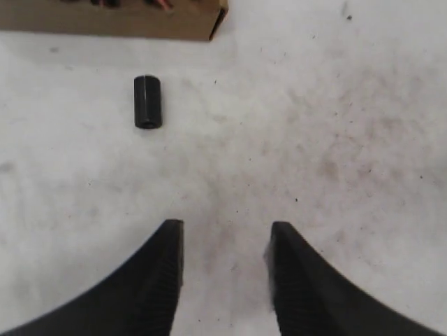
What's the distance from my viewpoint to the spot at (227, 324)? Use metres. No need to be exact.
Roughly 0.21 m.
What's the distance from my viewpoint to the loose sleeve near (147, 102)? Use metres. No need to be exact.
Roughly 0.22 m.
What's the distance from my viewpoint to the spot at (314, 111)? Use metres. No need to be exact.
Roughly 0.27 m.
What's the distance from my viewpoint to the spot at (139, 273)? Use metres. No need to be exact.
Roughly 0.08 m.
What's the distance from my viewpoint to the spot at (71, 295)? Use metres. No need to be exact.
Roughly 0.19 m.
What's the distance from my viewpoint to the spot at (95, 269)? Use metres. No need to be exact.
Roughly 0.20 m.
